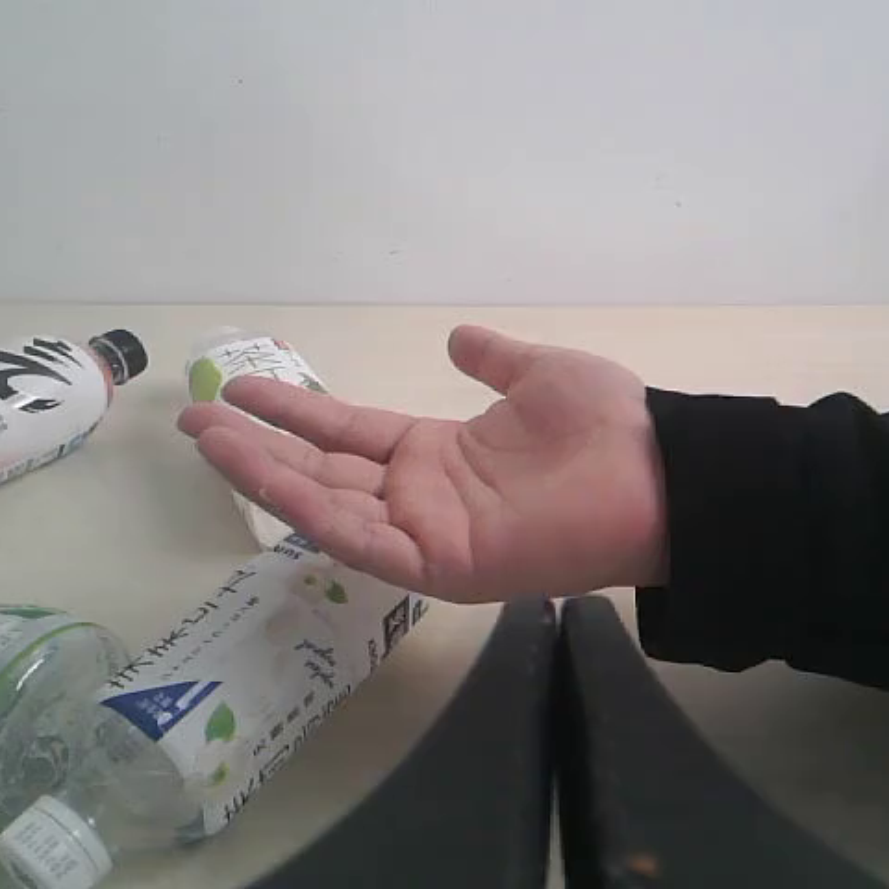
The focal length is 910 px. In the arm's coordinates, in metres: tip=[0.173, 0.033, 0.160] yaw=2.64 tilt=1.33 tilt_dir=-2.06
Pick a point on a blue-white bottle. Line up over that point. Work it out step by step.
Blue-white bottle: pixel (225, 695)
Where the gripper would land: below the image
Gap right in the image ≈ -0.106 m
Gap up in the image ≈ 0.113 m
Image right, in the arm's axes = (cos(yaw), sin(yaw)) = (cos(2.64), sin(2.64)) = (-0.877, 0.481)
Image up, in the arm's axes = (-sin(yaw), cos(yaw)) = (-0.481, -0.877)
Move = gap right × image right + gap up × image up = -0.106 × (-0.877, 0.481) + 0.113 × (-0.481, -0.877) = (0.039, -0.150) m
Goal = tip + move = (0.173, 0.033) + (0.039, -0.150) = (0.212, -0.117) m
Distance to move = √(0.039² + (-0.150)²) = 0.155 m
Already lined up (within 0.02 m)? 0.155 ≥ 0.02, so no
